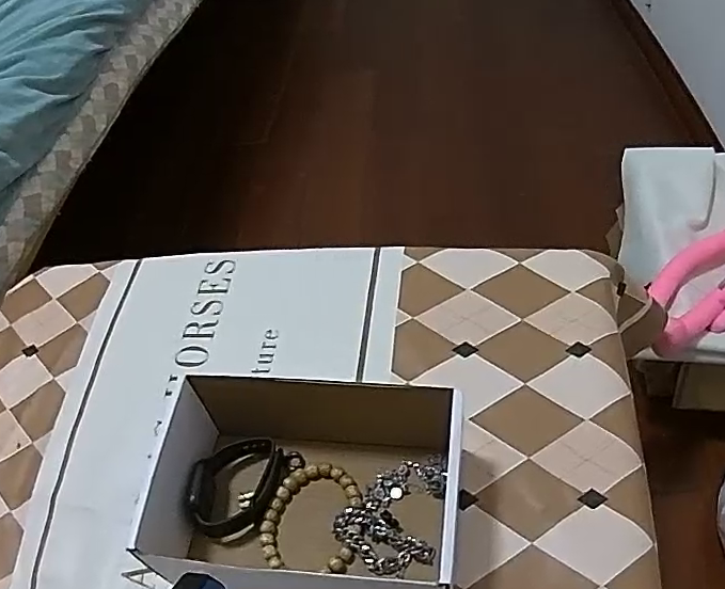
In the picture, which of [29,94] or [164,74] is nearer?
[29,94]

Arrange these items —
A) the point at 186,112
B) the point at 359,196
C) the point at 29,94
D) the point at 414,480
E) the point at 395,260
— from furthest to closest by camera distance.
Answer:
the point at 186,112 → the point at 359,196 → the point at 29,94 → the point at 395,260 → the point at 414,480

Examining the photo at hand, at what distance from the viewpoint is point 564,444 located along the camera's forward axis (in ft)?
1.352

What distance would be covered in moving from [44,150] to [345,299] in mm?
491

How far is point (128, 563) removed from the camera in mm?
395

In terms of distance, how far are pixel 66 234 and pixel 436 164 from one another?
83.0 centimetres

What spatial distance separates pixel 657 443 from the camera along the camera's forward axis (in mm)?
854

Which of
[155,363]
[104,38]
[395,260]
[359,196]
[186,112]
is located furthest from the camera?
[186,112]

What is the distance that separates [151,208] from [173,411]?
43.26 inches

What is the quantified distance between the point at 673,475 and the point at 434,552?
1.962ft

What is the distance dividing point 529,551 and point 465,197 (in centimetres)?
99.4

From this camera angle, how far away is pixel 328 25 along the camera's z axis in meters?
1.922

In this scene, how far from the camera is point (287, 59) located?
70.40 inches

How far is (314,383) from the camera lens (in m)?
0.390

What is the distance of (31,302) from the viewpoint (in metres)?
0.581

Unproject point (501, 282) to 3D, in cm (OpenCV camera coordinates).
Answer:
(11.0, -1.0, 51.7)

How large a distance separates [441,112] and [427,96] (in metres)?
0.088

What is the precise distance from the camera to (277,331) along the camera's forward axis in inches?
20.11

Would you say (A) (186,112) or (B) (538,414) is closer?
(B) (538,414)

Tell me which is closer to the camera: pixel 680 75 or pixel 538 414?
pixel 538 414

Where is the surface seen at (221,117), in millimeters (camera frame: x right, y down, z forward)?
(-367, -448, 1610)

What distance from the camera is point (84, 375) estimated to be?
20.06 inches

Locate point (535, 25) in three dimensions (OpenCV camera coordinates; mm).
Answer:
(476, -823, 1817)
